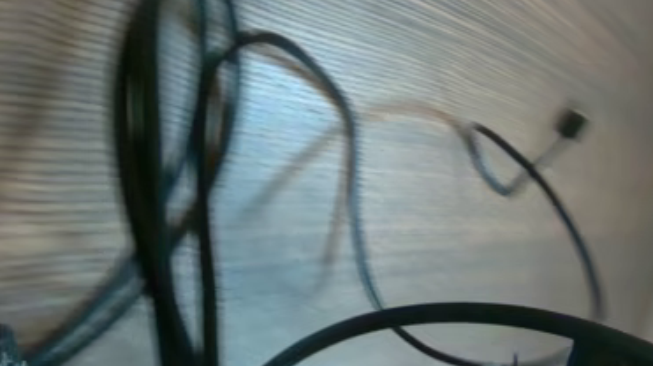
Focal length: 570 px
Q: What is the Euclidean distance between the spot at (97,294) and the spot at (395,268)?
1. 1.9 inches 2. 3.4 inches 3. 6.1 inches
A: 3. 6.1 inches
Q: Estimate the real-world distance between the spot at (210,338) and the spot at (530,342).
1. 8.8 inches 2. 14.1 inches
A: 2. 14.1 inches
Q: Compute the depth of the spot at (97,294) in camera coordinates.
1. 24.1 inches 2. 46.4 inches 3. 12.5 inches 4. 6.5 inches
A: 4. 6.5 inches
